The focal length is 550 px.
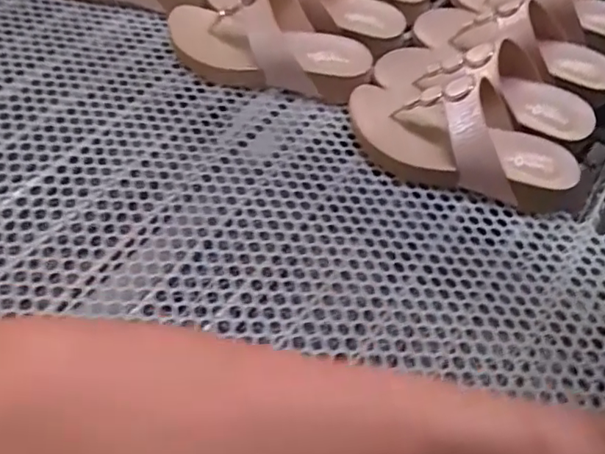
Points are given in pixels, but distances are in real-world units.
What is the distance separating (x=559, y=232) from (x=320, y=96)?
28.5 centimetres

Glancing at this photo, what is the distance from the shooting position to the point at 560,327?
471mm

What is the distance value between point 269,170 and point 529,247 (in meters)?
0.265

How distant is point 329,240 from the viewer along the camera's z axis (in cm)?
51.1

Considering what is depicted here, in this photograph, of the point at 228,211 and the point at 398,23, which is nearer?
the point at 228,211

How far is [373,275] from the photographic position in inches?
19.43

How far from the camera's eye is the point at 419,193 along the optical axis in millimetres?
549

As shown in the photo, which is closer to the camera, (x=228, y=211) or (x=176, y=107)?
(x=228, y=211)

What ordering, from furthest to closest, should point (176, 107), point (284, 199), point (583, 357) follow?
1. point (176, 107)
2. point (284, 199)
3. point (583, 357)

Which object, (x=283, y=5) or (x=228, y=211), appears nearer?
(x=228, y=211)

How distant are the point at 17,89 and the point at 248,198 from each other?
0.922ft

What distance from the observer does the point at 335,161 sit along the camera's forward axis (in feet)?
1.863

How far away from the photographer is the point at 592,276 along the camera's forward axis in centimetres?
50.5

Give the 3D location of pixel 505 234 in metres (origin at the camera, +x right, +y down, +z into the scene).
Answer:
(0.197, 0.007, 0.528)

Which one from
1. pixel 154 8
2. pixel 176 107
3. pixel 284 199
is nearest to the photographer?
pixel 284 199

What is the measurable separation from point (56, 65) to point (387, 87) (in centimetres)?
36.1

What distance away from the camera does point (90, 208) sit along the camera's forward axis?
0.511 m

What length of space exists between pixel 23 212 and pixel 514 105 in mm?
504

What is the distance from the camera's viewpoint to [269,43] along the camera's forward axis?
1.959 ft

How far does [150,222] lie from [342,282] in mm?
185

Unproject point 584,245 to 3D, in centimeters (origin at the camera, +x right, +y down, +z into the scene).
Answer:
(27.3, 1.8, 52.6)

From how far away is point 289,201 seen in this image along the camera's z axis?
0.533 meters

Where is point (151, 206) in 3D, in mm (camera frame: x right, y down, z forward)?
(-142, -19, 517)
